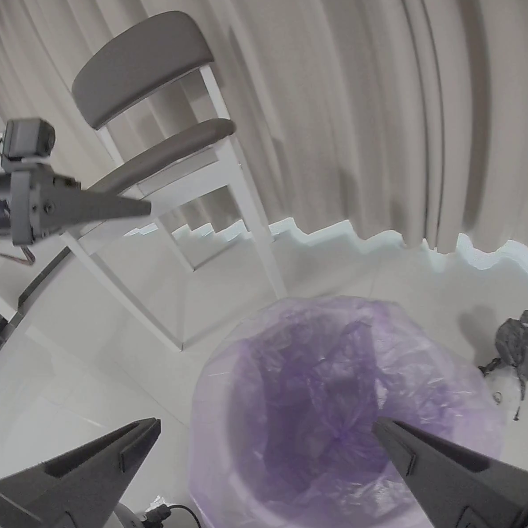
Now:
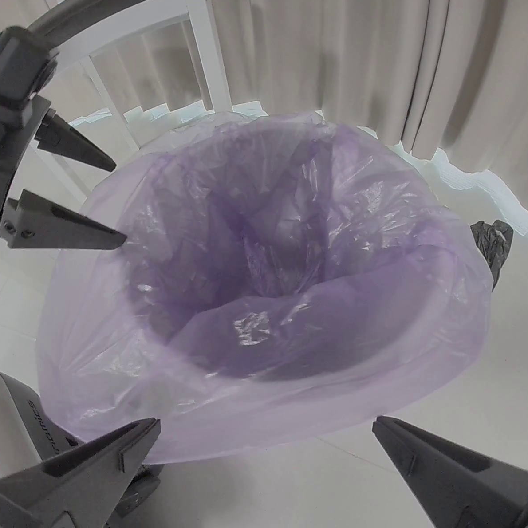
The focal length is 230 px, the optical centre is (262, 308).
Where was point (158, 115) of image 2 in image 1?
[204, 233]
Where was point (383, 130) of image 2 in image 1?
[407, 232]
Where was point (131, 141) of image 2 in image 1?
[183, 259]
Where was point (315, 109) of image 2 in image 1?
[342, 221]
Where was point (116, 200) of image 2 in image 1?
[214, 398]
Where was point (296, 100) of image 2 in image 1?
[324, 215]
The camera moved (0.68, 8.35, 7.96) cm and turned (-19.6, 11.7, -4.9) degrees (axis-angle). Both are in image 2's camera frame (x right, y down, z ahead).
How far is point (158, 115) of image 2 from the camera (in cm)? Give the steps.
Same point in image 1: (204, 233)
Lens distortion: too large to triangulate
Estimated depth ≈ 73.6 cm
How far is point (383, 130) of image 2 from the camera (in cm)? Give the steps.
Same point in image 1: (407, 232)
Lens distortion: too large to triangulate
Estimated depth ≈ 44.0 cm
